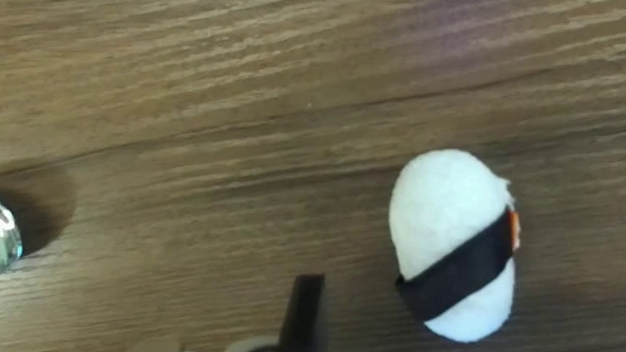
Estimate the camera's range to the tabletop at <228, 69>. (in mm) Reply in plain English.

The tabletop at <228, 69> lies at roughly 208 mm from the camera.

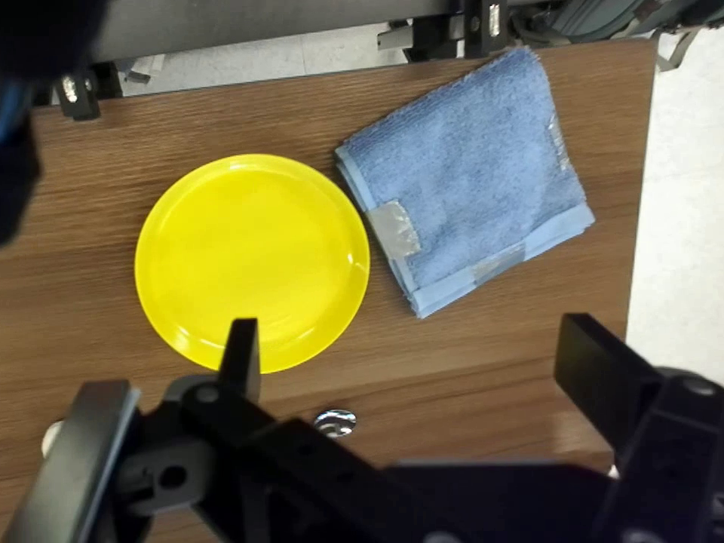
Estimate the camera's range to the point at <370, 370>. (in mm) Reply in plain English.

The point at <370, 370> lies at roughly 517 mm from the camera.

